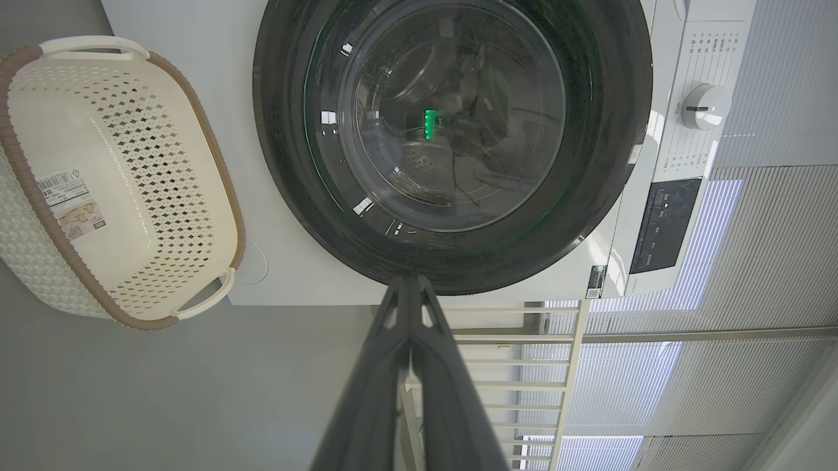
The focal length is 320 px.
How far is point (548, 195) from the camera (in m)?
0.400
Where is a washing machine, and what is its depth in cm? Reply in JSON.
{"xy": [469, 139], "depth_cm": 43.4}
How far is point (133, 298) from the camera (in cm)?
36.1
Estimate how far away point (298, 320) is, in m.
0.867
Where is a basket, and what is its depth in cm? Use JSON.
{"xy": [114, 178], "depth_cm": 40.4}
